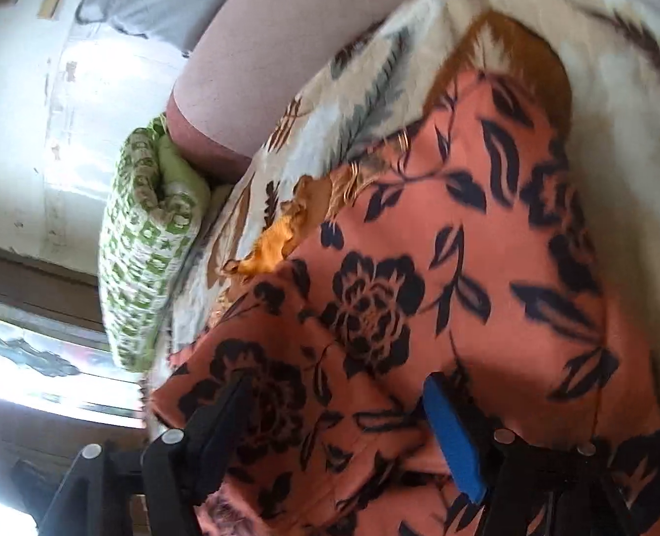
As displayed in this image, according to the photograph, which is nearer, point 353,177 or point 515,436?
point 515,436

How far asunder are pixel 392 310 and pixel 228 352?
88 mm

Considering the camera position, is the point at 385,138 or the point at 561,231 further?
the point at 385,138

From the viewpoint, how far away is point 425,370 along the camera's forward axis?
0.123 meters

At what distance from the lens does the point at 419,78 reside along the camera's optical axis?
0.630 ft

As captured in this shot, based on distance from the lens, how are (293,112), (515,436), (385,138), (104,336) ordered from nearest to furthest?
(515,436) < (385,138) < (293,112) < (104,336)

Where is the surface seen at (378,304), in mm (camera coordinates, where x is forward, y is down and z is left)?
(153, 19, -25)

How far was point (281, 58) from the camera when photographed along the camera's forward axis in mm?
354

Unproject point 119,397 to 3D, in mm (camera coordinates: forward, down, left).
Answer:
(856, 464, 797)

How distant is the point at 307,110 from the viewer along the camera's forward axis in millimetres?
336

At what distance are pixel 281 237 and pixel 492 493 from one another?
23.3 centimetres

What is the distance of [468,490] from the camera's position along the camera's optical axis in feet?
0.196

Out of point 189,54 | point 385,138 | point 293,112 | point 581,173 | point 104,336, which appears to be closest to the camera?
point 581,173

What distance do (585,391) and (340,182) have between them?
0.632 ft

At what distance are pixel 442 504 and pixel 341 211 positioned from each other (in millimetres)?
171

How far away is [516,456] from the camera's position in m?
0.058

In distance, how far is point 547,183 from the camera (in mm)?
84

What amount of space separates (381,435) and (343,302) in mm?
80

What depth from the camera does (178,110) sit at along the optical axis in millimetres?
441

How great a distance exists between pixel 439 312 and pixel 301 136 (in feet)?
0.890

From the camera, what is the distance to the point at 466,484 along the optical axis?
0.202 feet

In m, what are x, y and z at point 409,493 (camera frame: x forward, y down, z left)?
(0.102, 0.098, -0.035)

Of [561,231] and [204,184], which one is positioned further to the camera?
[204,184]
